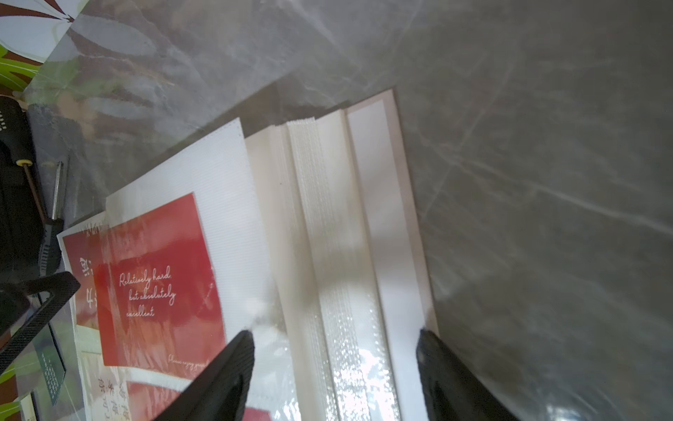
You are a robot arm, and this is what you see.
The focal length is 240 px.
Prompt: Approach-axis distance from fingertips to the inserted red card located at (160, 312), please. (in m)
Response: about 0.044 meters

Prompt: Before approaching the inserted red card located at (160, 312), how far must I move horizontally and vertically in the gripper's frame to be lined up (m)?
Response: left: 0.113 meters and down: 0.034 meters

